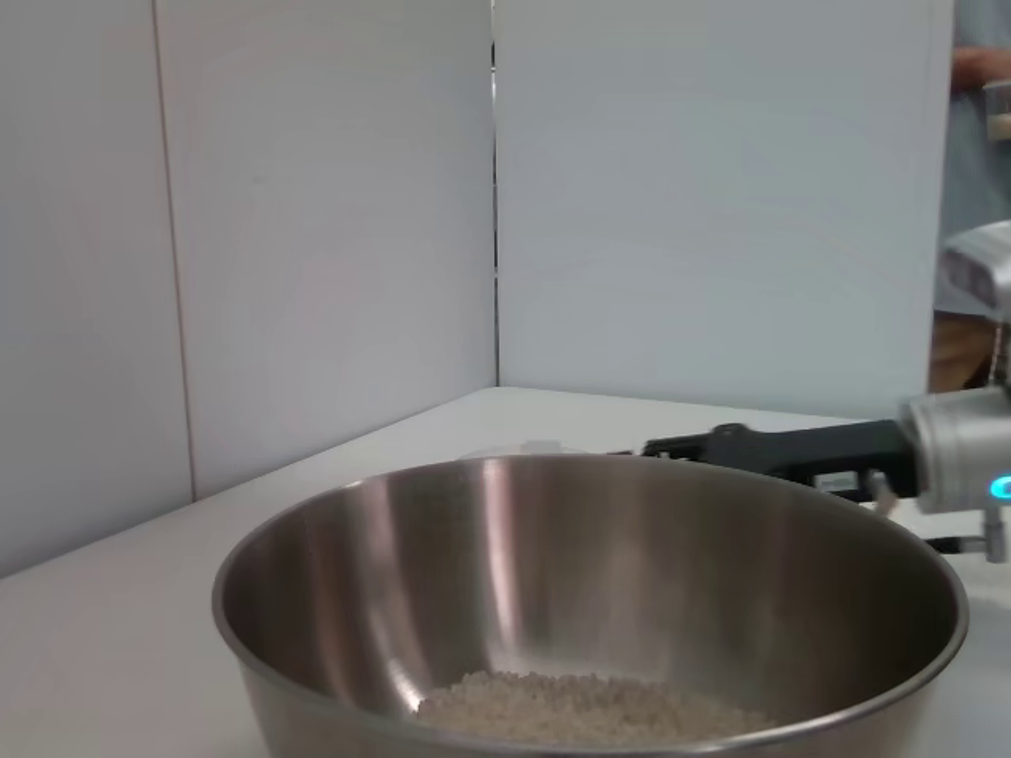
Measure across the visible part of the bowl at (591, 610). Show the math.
Real span ~ 20.9 cm
Opposite edges: (212, 606), (967, 606)
Span in pixels = 967 - 212 = 755 px
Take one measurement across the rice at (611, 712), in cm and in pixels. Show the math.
Real span ~ 13.3 cm
Opposite edges: (419, 704), (773, 719)
Span in pixels = sqrt((773 - 419)**2 + (719 - 704)**2) = 354 px
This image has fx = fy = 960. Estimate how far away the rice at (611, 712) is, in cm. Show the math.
Distance = focal length * real span / span in pixels = 960 * 13.3 / 354 = 36.1 cm
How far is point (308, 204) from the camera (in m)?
0.703
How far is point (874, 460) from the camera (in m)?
0.455
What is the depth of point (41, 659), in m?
0.431
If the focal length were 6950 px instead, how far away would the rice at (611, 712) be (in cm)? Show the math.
Distance = focal length * real span / span in pixels = 6950 * 13.3 / 354 = 261.1 cm
